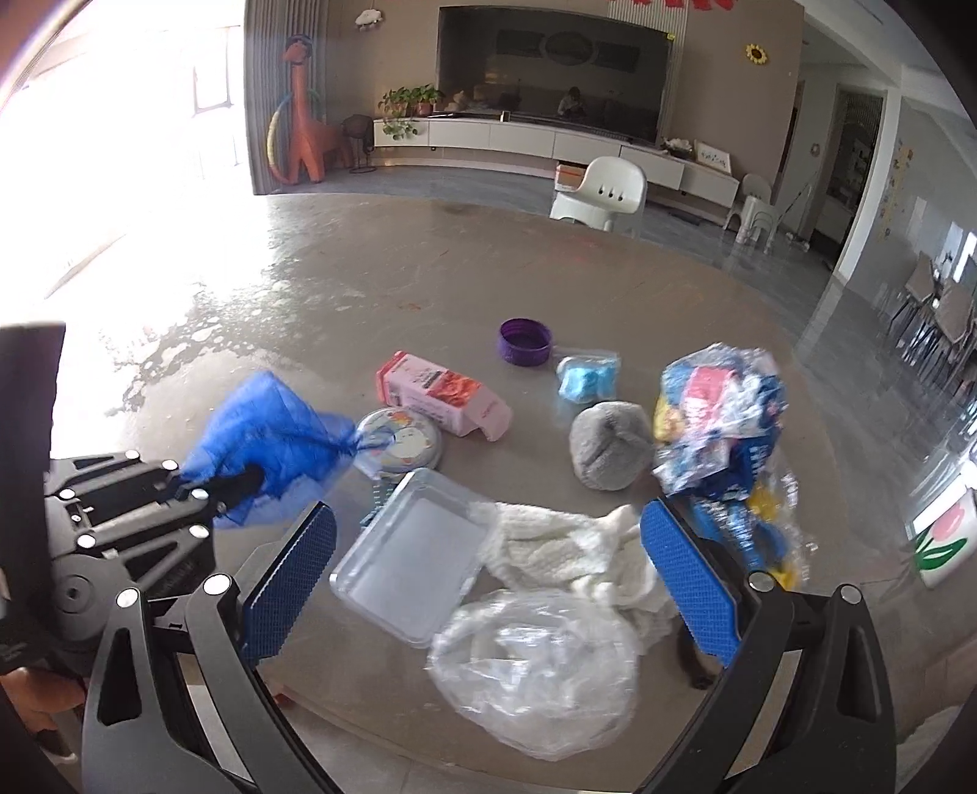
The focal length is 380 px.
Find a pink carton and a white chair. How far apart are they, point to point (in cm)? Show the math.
Pink carton: at (443, 394), depth ≈ 23.5 cm
White chair: at (602, 196), depth ≈ 132.1 cm
Difference across the image ≈ 97.3 cm
Depth difference = 132.1 - 23.5 = 108.6 cm
Total distance = sqrt(difference across the image^2 + depth difference^2) = sqrt(97.3^2 + 108.6^2) = 145.8 cm
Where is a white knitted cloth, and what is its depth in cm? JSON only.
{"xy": [568, 550], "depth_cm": 17.3}
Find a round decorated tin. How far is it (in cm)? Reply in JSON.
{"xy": [403, 437], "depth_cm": 22.2}
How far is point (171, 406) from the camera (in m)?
0.230
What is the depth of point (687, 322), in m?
0.383
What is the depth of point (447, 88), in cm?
193.4
